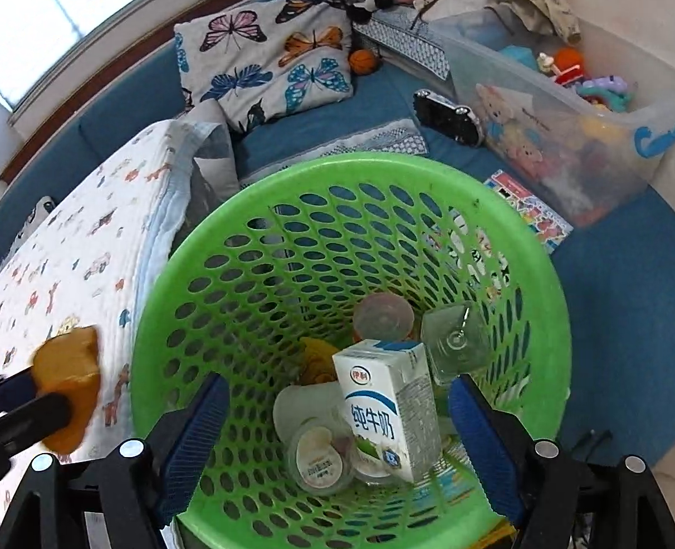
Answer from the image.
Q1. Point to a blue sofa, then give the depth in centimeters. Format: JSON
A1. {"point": [631, 291], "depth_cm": 37}

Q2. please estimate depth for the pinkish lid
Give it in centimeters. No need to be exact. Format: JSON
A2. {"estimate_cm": 30}

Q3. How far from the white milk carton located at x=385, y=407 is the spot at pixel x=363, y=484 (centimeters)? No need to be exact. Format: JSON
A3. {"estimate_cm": 9}

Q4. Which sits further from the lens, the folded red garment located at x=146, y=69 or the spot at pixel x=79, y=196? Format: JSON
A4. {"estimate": null}

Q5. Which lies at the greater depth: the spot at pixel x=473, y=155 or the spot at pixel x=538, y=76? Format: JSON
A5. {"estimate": "spot at pixel x=473, y=155"}

